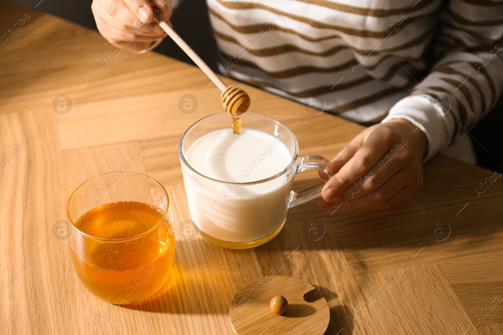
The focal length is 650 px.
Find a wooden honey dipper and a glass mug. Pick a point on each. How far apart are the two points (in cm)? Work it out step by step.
Wooden honey dipper: at (229, 93), depth: about 50.2 cm
Glass mug: at (246, 199), depth: about 49.2 cm
Difference in the image plane: about 8.3 cm
Depth difference = 50.2 - 49.2 = 1.0 cm
Total distance = sqrt(difference in the image plane^2 + depth difference^2) = sqrt(8.3^2 + 1.0^2) = 8.4 cm
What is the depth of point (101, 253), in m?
0.459
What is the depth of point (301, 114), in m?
0.680
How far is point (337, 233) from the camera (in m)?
0.559
